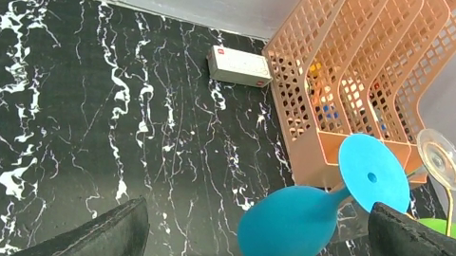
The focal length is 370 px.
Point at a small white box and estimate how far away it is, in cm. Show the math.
Pixel: (235, 66)
Edges: (208, 60), (270, 74)
Apparent size = √((270 - 208)² + (74 - 60)²) = 64 px
Real size ≈ 12.0 cm
Distance from the camera = focal length × real size / apparent size = 370 × 12.0 / 64 = 69.4 cm
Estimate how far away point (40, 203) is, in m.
0.442
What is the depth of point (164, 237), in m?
0.500
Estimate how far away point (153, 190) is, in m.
0.524
